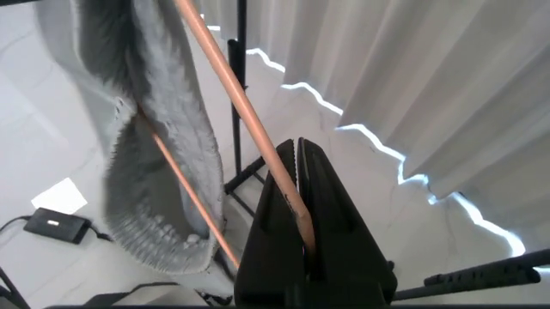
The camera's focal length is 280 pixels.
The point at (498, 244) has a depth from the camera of 122.2 cm.
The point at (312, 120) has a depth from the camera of 150.4 cm.
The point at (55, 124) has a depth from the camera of 130.8 cm.
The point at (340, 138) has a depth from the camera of 145.7 cm.
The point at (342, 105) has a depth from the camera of 148.8 cm.
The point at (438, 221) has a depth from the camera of 125.8 cm.
